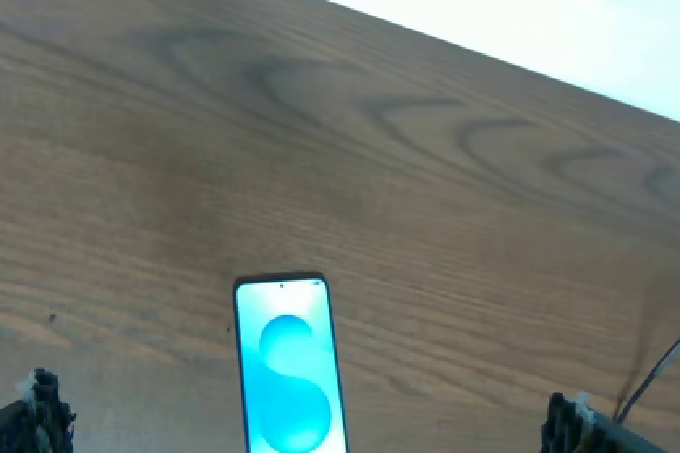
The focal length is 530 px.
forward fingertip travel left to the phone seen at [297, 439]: 21.1 cm.
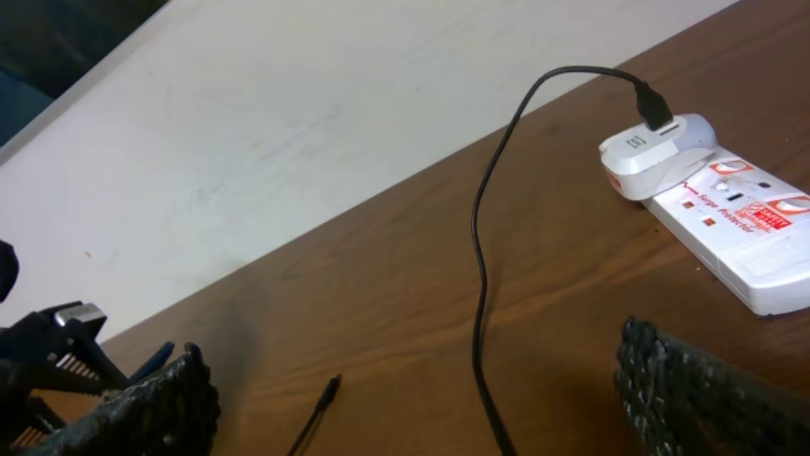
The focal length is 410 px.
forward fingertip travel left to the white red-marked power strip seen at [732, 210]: 15.8 cm.
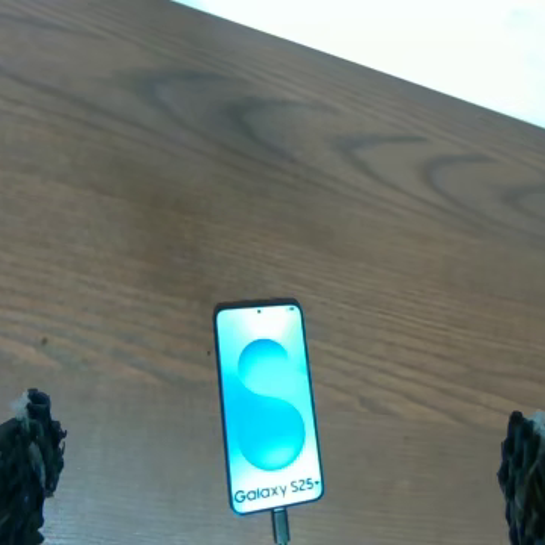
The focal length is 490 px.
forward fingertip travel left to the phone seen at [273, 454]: 21.0 cm.
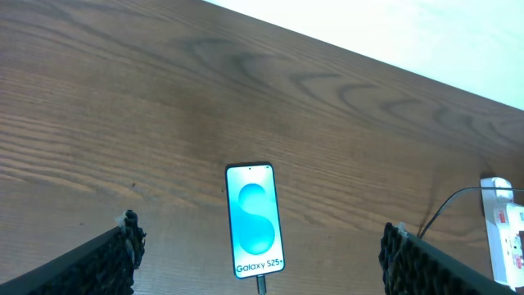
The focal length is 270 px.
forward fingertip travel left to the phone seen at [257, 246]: 21.1 cm.
